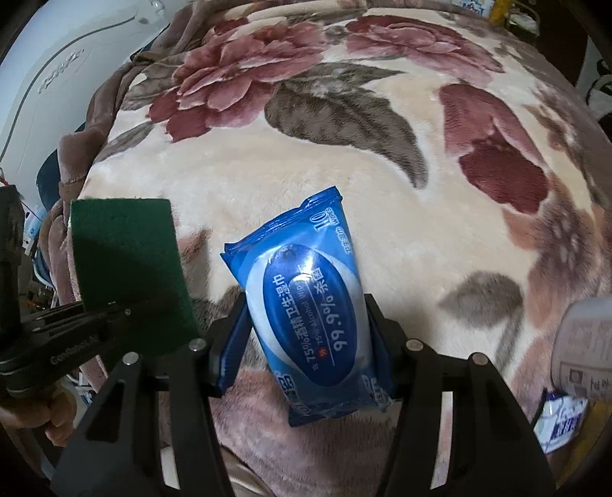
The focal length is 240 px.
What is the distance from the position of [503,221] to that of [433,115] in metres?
0.168

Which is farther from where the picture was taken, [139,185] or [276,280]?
[139,185]

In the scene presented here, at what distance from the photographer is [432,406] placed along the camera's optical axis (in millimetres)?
47

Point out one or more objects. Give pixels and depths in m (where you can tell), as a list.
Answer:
- white plastic tub (585, 337)
- plush floral blanket (344, 153): 0.243 m
- small printed packet (562, 424)

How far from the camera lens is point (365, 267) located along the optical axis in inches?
7.70

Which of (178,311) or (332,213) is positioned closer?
(332,213)

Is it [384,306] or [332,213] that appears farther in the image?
[384,306]

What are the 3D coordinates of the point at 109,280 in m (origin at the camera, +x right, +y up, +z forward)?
(-0.138, -0.026, 0.126)

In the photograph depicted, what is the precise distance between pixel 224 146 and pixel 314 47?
37.7 cm

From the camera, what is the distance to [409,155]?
0.230m

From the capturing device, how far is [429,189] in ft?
0.687

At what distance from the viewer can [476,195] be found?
18.9 cm

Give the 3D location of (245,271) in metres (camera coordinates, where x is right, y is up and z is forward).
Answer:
(-0.028, -0.014, 0.115)

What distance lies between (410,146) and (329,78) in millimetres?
204

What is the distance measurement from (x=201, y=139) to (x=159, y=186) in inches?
4.43

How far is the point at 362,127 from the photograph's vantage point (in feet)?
0.878

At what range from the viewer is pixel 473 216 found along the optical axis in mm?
179

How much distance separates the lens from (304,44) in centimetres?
45.1
